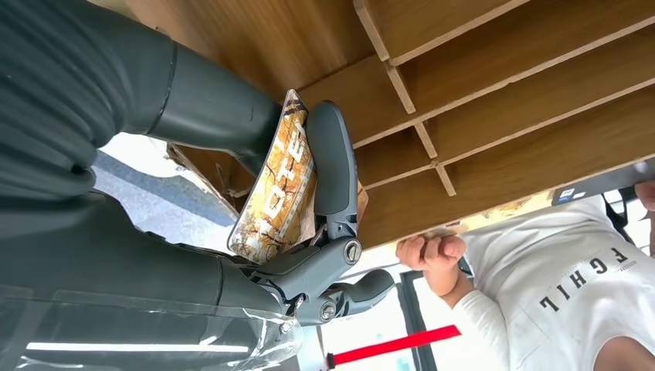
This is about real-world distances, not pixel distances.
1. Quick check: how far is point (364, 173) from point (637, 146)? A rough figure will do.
About 12cm apart.
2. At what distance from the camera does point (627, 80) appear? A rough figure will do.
It's 13cm away.
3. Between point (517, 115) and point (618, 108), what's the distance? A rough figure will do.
Looks like 5cm.
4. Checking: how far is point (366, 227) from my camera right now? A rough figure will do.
19cm.
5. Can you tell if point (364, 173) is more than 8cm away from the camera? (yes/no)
Yes
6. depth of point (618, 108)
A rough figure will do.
I'd estimate 15cm.
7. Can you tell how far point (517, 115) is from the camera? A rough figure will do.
15cm from the camera.
